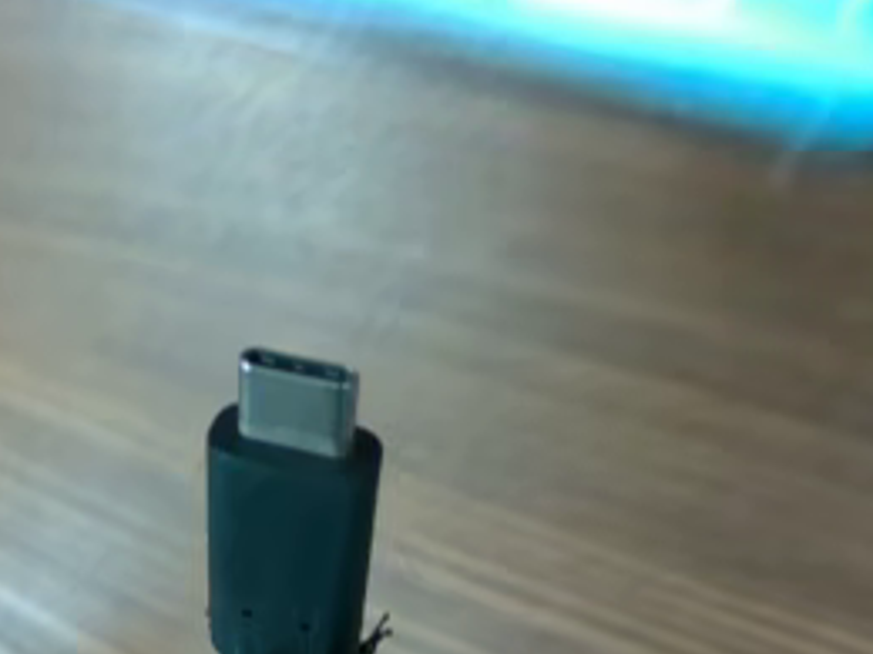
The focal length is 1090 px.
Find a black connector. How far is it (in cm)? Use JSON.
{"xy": [297, 457], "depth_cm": 8.7}
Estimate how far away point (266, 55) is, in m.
0.342
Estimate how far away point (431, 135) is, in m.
0.317
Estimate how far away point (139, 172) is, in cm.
36.5
